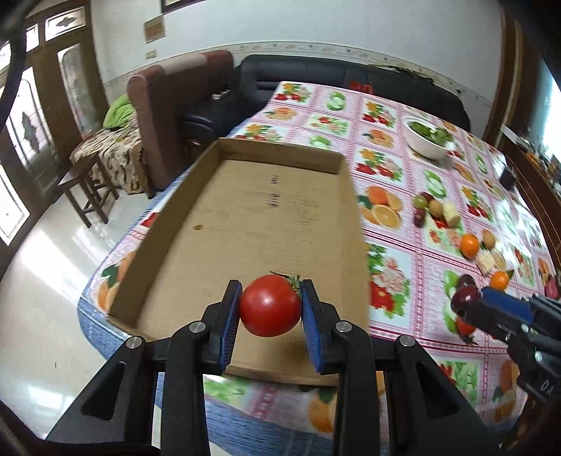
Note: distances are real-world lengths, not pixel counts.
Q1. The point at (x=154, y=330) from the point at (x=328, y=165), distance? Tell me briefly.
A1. Best guess: 31.8 centimetres.

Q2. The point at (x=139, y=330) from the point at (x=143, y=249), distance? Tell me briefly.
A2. Best guess: 8.0 centimetres.

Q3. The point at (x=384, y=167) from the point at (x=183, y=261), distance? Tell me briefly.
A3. Best guess: 36.4 centimetres.

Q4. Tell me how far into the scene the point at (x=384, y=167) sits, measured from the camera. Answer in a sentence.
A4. I'd say 34.9 centimetres.

